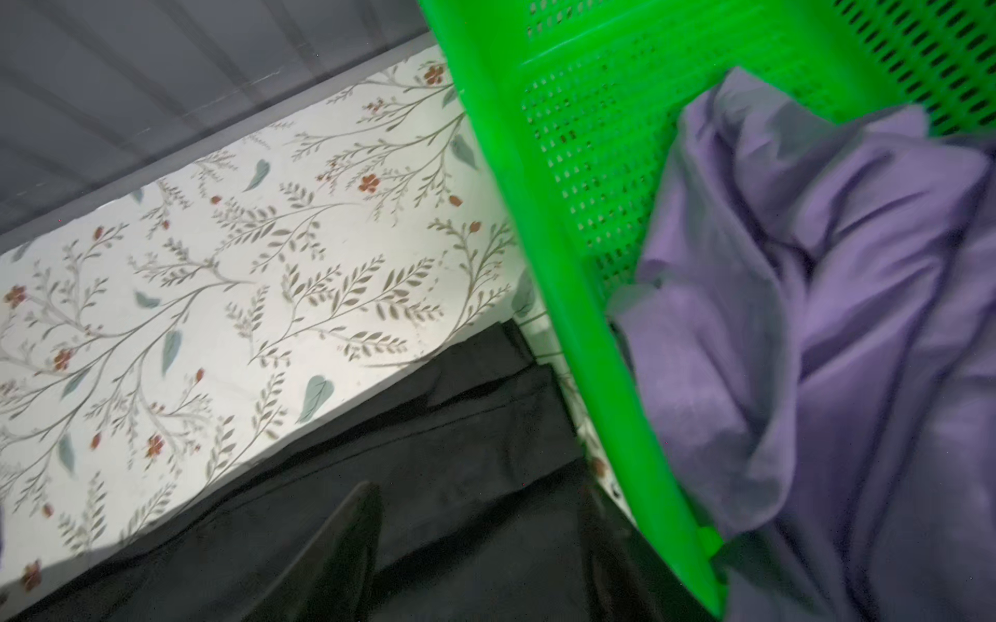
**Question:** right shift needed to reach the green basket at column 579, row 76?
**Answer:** yep

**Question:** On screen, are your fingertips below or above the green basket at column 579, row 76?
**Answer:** In the photo, the fingertips are below the green basket at column 579, row 76.

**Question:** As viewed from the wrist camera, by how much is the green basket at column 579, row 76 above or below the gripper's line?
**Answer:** It's 11.0 cm up.

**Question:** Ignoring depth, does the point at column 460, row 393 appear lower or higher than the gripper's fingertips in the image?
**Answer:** In the image, the point at column 460, row 393 appears higher than the gripper's fingertips.

